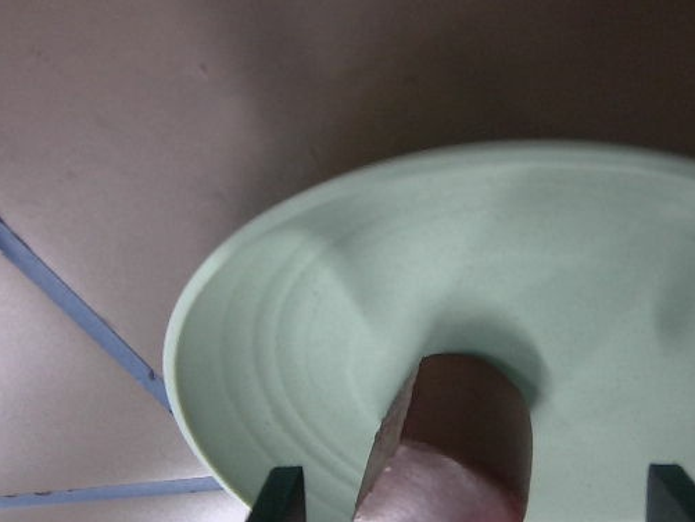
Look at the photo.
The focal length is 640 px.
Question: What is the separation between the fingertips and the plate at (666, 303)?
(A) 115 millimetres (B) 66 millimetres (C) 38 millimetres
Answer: (B) 66 millimetres

